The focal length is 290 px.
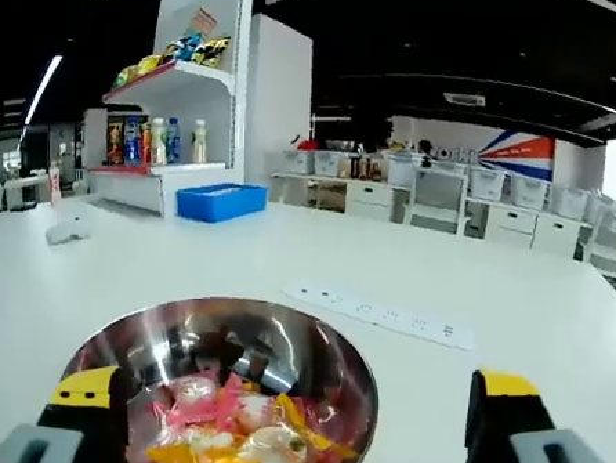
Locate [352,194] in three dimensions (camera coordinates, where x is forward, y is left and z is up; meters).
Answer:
(2.380, -0.373, 0.308)

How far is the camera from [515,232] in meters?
1.738

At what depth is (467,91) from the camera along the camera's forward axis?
4.910m

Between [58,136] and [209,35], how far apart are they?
648.4 centimetres

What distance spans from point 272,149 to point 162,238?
2.461 meters

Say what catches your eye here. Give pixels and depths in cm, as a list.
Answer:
- blue bin [221,199]: 85.1 cm
- white power strip [387,314]: 39.6 cm
- bowl [111,344]: 16.9 cm
- marshmallows [235,434]: 14.9 cm

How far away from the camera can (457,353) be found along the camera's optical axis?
30.2 cm

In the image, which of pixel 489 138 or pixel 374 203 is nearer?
pixel 374 203

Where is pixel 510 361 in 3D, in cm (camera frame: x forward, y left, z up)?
(27.1, -25.5, -15.9)

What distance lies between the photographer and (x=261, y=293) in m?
0.439

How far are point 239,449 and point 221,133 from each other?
3.721 ft

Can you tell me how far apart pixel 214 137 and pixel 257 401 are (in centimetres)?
111.3

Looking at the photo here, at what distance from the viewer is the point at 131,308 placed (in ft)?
1.154

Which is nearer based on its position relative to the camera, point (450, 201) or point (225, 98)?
point (225, 98)

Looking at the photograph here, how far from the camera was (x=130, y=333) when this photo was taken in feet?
0.616

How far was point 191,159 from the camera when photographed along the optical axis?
1151 millimetres

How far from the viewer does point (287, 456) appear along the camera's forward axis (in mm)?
133

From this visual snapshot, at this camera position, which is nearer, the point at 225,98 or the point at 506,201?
the point at 225,98
